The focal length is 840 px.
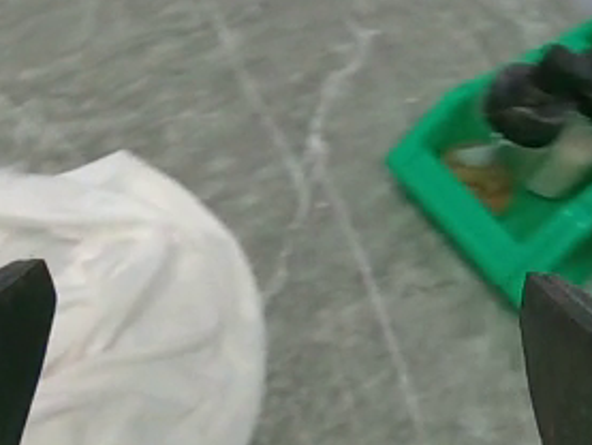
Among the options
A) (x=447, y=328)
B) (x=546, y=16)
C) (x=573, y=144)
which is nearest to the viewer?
(x=447, y=328)

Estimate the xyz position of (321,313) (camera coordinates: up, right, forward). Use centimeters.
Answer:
(-5.7, 1.7, 53.4)

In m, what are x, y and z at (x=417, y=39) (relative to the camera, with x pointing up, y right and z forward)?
(0.158, 0.106, 0.716)

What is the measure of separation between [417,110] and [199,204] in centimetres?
22.0

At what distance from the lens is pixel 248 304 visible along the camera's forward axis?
51.5cm

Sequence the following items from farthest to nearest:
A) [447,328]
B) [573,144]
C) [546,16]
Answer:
[546,16] > [573,144] > [447,328]

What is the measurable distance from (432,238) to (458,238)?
0.106 ft

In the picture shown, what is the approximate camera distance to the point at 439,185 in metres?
0.57

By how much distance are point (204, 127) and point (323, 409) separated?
22.0 cm

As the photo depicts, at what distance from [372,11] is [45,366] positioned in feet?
1.40

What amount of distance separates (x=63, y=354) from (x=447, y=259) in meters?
0.27

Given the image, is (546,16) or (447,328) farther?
(546,16)

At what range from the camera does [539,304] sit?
0.14 metres

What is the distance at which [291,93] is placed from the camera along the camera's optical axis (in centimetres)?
63.8

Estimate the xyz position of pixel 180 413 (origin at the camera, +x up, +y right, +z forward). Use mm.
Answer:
(-103, -62, 460)

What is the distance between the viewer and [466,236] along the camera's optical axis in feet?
1.83

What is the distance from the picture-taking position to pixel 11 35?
0.60 metres

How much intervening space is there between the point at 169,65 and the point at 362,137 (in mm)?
154

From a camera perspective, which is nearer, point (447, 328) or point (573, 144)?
point (447, 328)

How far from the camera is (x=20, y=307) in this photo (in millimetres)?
136

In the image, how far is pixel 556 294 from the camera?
129 mm

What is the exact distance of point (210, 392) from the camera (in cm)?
47.5
